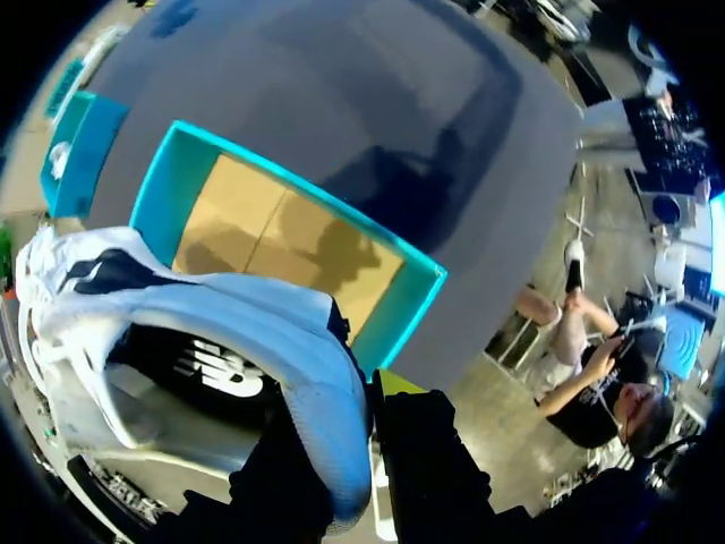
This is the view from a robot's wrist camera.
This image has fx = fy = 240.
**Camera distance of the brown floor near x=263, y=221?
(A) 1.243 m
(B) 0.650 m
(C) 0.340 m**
C

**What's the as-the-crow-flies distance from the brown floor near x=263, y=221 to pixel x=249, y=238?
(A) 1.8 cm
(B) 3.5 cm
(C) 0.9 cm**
B

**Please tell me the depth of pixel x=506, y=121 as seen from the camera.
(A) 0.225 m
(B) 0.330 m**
B

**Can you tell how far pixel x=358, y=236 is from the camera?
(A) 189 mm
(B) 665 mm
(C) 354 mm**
C

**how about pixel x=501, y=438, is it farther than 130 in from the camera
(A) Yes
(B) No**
B

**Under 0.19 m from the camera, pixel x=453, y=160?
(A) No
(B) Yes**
A

